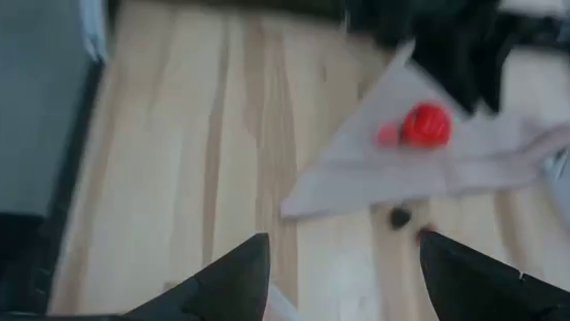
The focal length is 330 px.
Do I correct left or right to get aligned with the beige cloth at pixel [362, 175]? right
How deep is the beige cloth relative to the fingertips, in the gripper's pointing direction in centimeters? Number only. 29.8
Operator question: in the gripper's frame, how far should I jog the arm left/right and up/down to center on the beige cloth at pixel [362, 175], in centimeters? right by 4.9, then down by 7.7
